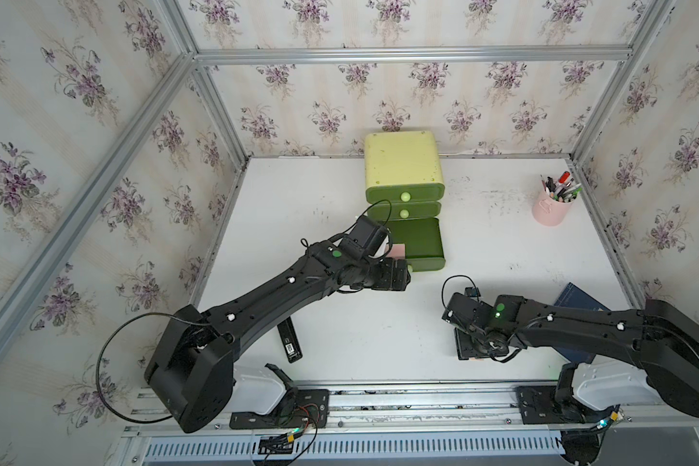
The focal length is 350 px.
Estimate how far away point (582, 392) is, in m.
0.614
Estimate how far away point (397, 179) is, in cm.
87.0
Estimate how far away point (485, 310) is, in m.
0.662
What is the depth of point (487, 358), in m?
0.705
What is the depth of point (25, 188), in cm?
54.7
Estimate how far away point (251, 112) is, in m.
1.127
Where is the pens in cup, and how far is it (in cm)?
(564, 189), 101.2 cm
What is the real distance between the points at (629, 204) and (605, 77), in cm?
38.1
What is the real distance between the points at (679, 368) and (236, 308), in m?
0.548
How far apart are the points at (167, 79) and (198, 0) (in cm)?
21.0
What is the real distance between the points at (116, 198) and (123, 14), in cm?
38.6
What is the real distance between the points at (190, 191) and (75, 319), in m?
0.416
